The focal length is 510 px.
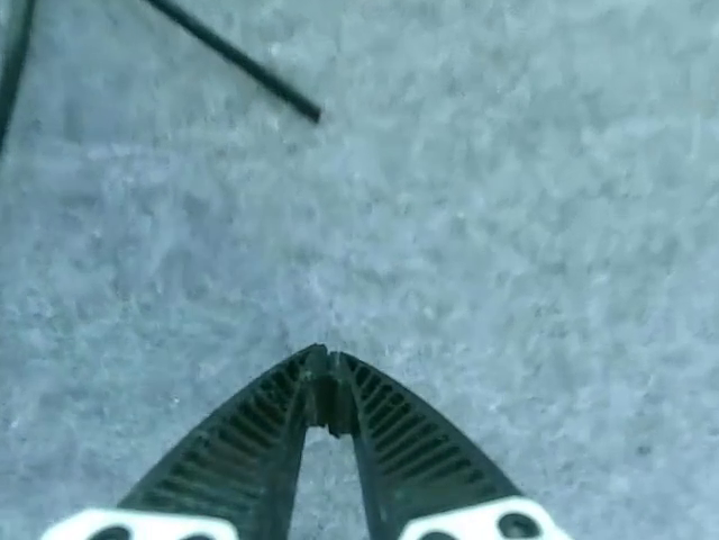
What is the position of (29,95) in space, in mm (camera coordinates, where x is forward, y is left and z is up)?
(150, 102, 52)

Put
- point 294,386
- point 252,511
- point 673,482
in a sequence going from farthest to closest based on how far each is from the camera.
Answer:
point 673,482, point 294,386, point 252,511

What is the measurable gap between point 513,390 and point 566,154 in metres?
0.068

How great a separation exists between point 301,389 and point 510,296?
0.066 metres

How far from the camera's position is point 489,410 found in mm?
141

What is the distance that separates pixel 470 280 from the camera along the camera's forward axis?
0.468 feet

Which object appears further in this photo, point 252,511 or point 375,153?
point 375,153

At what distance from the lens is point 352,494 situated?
0.141m

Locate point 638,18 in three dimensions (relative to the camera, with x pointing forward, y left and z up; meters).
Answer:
(0.146, -0.076, 0.072)

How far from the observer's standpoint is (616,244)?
0.465ft

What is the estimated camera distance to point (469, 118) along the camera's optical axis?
146mm

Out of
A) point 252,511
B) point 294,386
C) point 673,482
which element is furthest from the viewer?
point 673,482

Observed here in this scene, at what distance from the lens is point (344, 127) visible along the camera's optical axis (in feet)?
0.481

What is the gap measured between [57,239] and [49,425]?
53 mm

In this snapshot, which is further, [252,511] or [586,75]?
[586,75]

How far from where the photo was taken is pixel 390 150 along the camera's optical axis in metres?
0.146

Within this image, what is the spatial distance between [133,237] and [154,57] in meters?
0.053

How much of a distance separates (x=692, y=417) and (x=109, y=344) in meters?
0.164

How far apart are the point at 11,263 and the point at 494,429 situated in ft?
0.481

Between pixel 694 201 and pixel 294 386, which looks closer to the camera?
pixel 294 386

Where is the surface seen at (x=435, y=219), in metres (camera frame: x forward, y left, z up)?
(0.144, -0.018, 0.014)

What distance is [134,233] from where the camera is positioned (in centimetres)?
14.7

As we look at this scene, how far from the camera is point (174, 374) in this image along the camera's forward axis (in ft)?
0.474
